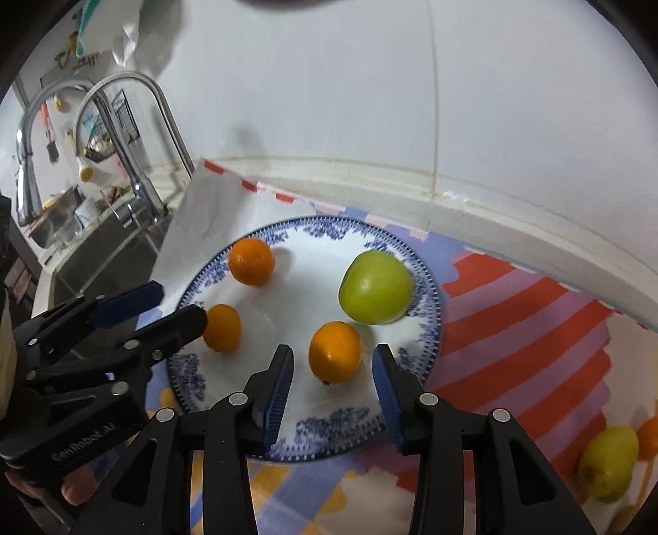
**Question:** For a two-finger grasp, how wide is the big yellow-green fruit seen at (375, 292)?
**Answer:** 4.5 cm

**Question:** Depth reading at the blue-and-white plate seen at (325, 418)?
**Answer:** 13.2 cm

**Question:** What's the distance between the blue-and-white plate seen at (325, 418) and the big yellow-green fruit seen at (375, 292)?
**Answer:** 8.0 cm

